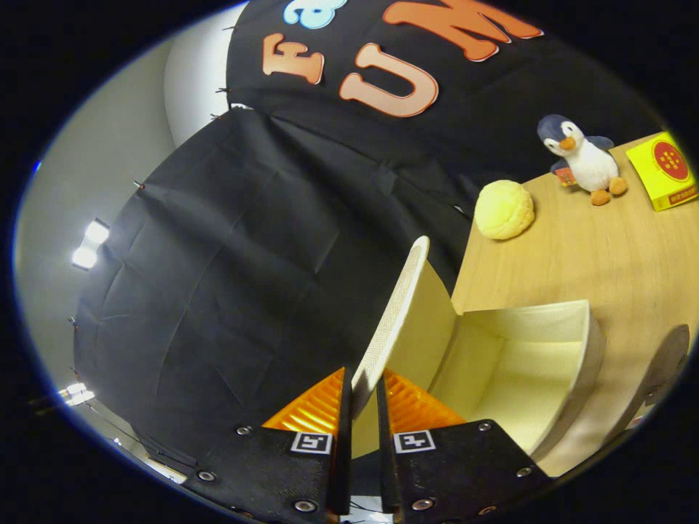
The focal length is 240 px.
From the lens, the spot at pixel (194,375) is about 25.6 inches away.
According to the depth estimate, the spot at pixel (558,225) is 14.9 inches from the camera.
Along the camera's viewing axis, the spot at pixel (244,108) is 35.5 inches out.
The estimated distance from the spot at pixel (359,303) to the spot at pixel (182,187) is 37.5 inches.
